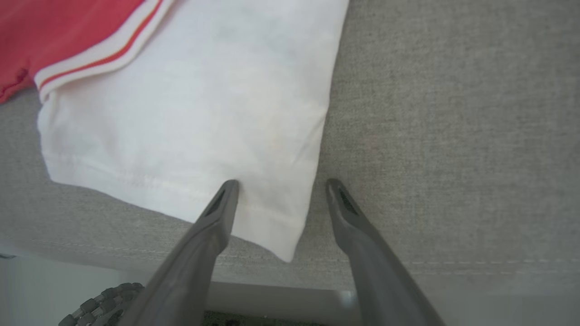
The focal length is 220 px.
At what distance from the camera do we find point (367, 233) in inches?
3.04

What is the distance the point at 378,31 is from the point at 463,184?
0.068 meters

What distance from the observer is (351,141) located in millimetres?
91

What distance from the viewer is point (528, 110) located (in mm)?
74

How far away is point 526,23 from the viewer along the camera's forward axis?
67 millimetres

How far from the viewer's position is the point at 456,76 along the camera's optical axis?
2.98 inches

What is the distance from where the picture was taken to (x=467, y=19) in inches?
2.80

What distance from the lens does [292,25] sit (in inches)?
3.29

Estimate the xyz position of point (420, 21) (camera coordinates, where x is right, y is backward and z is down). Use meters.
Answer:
(0.046, -0.074, -0.049)

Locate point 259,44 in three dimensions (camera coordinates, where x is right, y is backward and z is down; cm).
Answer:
(-1.2, -8.8, -4.8)

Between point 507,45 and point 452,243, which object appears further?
point 452,243

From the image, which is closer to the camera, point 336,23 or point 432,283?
point 336,23

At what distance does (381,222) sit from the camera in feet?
0.319

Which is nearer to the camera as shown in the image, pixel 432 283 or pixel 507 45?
pixel 507 45

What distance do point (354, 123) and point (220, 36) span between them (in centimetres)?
6.5

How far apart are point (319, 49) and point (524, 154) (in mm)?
87

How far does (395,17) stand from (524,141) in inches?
2.61
